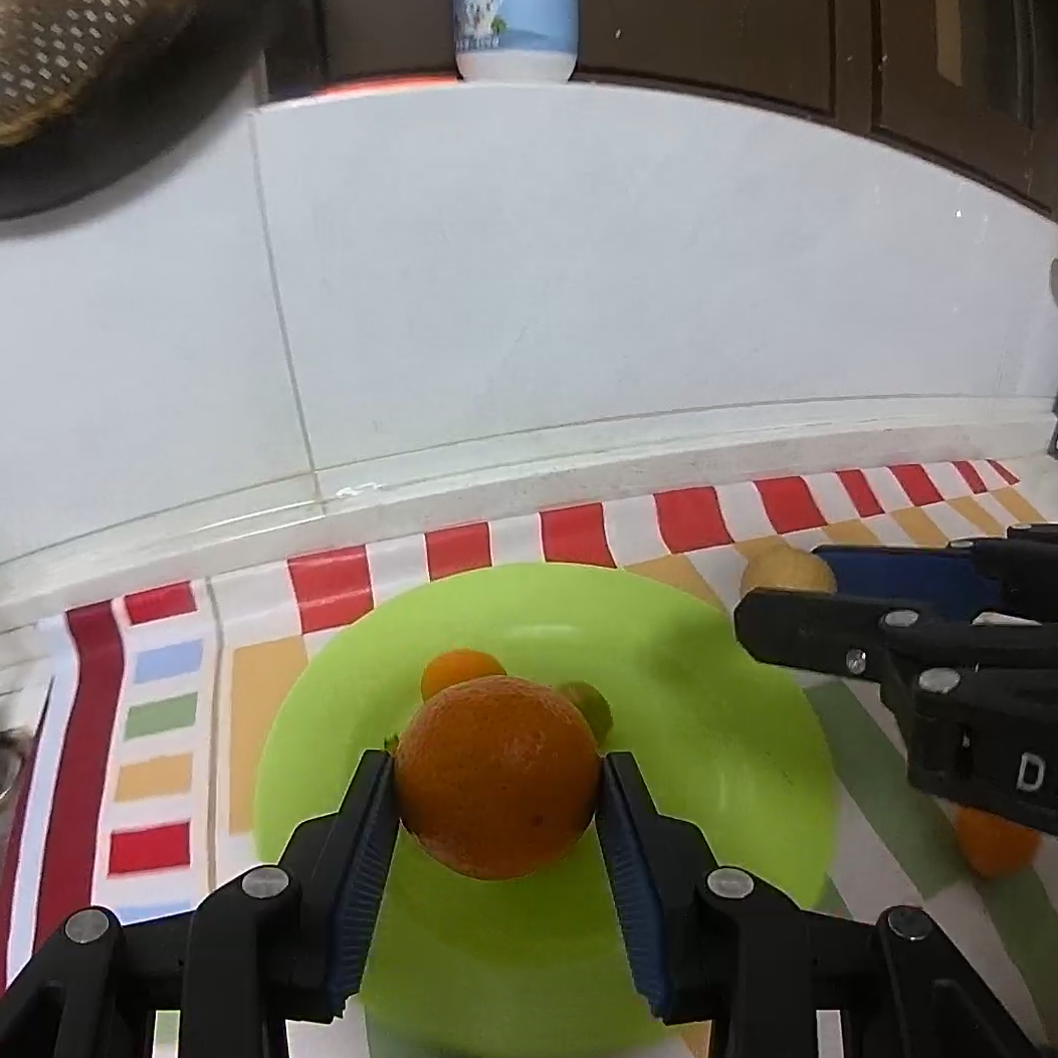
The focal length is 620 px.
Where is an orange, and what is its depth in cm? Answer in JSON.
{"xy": [494, 774], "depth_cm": 10.6}
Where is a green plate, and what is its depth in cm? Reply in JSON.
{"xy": [489, 969], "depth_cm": 17.0}
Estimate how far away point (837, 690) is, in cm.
25.5
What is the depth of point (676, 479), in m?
0.348
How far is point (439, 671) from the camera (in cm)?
24.1
